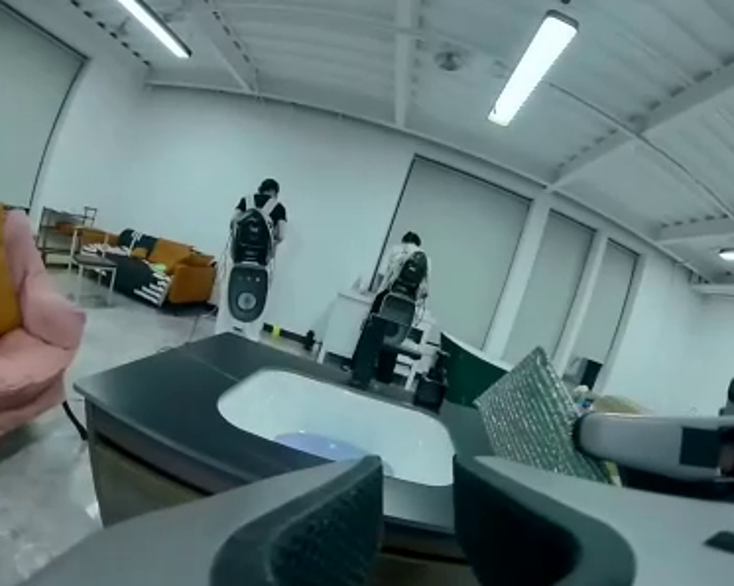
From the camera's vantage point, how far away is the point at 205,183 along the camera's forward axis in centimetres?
339.3

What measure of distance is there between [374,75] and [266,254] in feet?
6.555

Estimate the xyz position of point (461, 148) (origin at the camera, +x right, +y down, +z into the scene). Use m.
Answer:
(0.994, -1.614, 3.004)

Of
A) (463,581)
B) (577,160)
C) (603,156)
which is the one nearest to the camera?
(463,581)

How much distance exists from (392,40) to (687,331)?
5.224m

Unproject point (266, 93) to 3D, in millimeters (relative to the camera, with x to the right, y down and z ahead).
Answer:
(-1230, -2334, 3155)

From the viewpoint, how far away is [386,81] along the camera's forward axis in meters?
2.607

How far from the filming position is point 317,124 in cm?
332.0

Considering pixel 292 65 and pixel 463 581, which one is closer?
pixel 463 581

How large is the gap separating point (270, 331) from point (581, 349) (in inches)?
152.37

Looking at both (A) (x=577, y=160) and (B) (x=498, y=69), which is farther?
(A) (x=577, y=160)

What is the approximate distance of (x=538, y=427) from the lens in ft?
0.501

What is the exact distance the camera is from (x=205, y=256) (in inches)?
129.18

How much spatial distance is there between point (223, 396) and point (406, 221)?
10.336ft

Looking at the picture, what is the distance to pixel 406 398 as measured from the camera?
714 millimetres

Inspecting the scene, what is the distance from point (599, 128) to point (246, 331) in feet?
11.433

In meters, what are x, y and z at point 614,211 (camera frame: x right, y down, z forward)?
(2.969, -1.068, 2.829)

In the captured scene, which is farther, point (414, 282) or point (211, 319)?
point (211, 319)

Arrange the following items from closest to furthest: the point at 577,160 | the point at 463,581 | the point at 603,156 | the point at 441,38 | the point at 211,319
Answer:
the point at 463,581 < the point at 441,38 < the point at 603,156 < the point at 577,160 < the point at 211,319

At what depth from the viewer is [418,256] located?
252.8 cm

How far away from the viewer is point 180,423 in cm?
37.5

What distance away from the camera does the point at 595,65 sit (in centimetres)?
136.1

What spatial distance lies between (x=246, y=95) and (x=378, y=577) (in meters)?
4.451
